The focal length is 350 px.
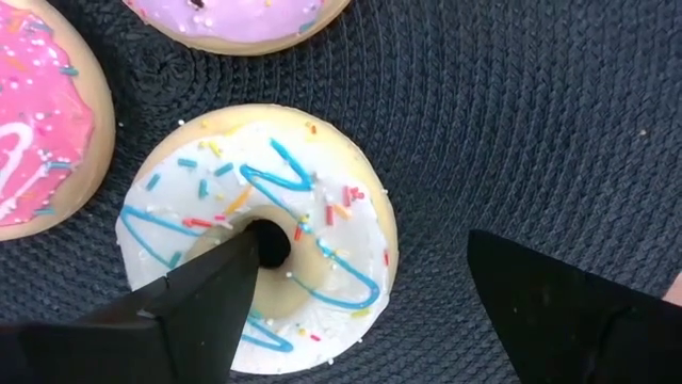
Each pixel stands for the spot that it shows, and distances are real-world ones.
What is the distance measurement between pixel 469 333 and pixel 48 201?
140 millimetres

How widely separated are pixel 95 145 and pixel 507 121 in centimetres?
12.4

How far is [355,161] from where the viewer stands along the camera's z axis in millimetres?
85

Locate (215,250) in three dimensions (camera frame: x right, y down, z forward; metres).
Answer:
(-0.031, 0.015, 0.088)

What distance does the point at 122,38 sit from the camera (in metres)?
0.109

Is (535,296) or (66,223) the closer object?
(535,296)

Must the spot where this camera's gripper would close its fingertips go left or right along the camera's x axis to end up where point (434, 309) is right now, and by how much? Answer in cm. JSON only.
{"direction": "right", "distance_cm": 2.4}

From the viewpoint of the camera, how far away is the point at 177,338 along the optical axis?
60 millimetres

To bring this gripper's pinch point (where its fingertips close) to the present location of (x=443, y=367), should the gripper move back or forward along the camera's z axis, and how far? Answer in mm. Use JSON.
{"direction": "forward", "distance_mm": 20}

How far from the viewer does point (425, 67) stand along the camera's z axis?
10.7cm

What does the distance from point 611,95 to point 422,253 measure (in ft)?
0.252

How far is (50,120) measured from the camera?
0.295 feet

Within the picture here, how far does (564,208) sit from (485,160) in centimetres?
3.2

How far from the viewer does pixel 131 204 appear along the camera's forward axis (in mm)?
89

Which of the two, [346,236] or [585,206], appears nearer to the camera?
[346,236]

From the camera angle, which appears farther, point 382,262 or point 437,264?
point 437,264

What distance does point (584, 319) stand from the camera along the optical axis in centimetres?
6.4

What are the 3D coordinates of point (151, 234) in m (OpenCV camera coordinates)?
(-0.048, 0.011, 0.089)

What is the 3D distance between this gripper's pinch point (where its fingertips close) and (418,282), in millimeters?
26

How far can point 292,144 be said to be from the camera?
0.080 meters

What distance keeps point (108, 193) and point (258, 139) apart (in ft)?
0.243

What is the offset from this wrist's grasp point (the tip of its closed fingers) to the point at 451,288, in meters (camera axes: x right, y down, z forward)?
(0.029, 0.016, 0.013)

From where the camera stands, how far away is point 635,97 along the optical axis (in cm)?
10.6

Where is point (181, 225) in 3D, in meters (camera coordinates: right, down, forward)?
(-0.040, 0.009, 0.088)
